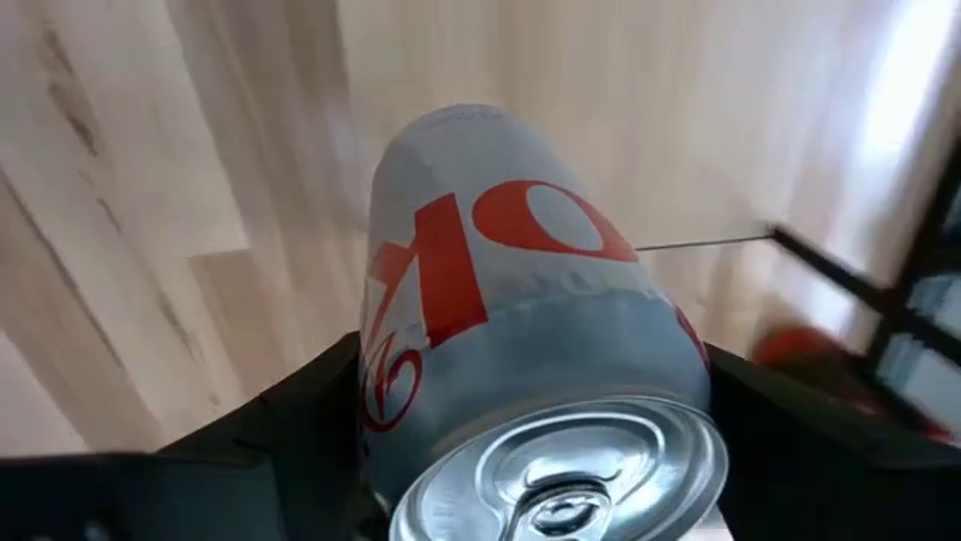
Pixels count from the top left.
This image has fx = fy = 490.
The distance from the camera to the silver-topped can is 70 mm.
